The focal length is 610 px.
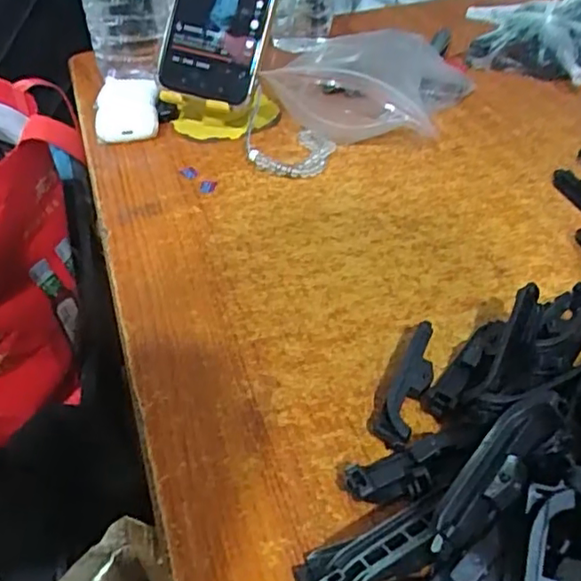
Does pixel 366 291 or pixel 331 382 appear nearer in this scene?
pixel 331 382

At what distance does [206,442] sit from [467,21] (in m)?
0.627

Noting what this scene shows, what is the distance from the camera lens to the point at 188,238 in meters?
0.400

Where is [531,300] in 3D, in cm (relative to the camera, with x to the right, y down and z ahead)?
(12.1, 0.5, 30.7)

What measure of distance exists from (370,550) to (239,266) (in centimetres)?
20.1

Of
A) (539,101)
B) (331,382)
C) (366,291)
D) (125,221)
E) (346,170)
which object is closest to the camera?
(331,382)

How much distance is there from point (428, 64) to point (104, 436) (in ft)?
1.548

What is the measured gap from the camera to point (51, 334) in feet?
2.085

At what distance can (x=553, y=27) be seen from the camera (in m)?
0.585

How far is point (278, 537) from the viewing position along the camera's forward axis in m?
0.251

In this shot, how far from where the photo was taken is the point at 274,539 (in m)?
0.251

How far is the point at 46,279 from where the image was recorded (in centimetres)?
63.0

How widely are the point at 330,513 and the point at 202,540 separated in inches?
2.14

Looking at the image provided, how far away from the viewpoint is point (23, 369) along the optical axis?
2.035 ft

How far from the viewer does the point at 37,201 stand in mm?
601

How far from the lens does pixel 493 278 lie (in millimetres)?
367

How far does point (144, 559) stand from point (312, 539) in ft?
0.330

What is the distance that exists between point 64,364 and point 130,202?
297mm

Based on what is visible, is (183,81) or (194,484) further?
(183,81)

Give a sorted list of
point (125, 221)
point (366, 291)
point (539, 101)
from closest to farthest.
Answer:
point (366, 291) < point (125, 221) < point (539, 101)

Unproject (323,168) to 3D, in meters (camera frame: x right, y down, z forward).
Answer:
(0.025, -0.092, 0.460)

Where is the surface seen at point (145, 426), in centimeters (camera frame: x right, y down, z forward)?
(-7.0, 6.5, 29.2)

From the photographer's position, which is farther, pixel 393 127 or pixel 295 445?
pixel 393 127
